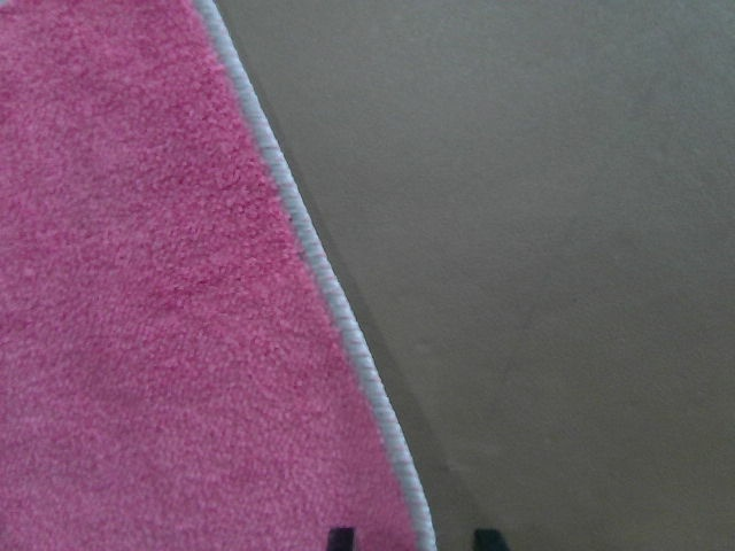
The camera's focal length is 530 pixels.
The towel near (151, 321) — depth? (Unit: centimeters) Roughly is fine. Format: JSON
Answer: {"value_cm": 17}
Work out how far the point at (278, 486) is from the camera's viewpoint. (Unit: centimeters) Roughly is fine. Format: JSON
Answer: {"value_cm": 16}
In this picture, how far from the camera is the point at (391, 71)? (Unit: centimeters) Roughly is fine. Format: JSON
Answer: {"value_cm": 17}
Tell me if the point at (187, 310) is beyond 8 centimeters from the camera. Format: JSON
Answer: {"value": true}
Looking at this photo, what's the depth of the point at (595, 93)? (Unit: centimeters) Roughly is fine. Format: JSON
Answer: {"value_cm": 16}
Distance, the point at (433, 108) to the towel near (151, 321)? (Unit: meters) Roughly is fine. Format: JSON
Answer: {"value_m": 0.11}
